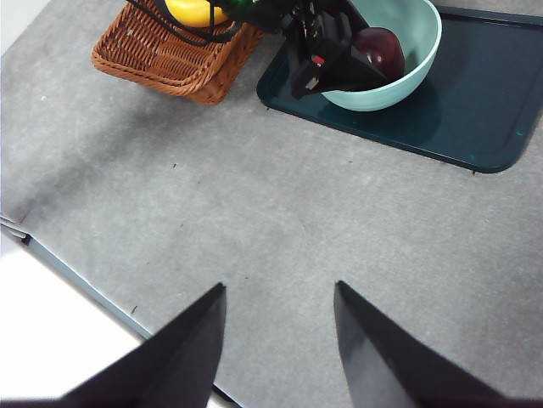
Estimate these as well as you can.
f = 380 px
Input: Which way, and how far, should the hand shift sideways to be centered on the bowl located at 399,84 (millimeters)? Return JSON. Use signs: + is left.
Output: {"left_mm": -96}
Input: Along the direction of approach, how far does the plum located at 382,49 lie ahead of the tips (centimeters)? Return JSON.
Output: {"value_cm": 24.2}
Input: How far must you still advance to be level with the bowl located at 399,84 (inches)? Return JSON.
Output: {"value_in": 8.5}
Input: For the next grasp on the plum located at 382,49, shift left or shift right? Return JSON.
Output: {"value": "right"}
